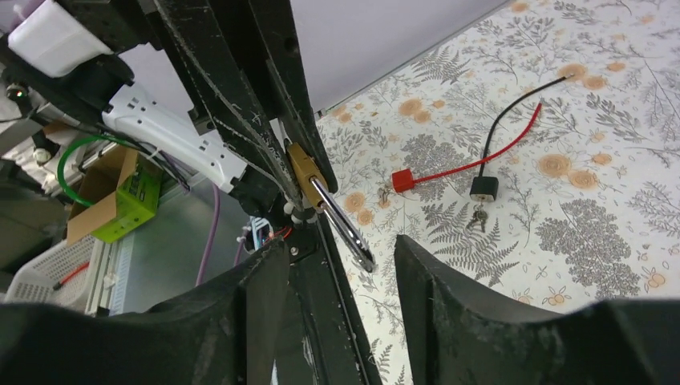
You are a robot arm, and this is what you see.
Q: Side of the black block at (483, 188) with respect to the end effector: left or right? Reply in plain English.
A: The answer is right.
Q: gap between jaw tips and the key at (479, 218)? Reply in plain English.
A: I estimate 0.386 m.
Q: How far forward, along the gripper's axis, is the black block at (483, 188) from the tips of the jaws? Reply in plain English.
A: About 0.238 m along the axis.
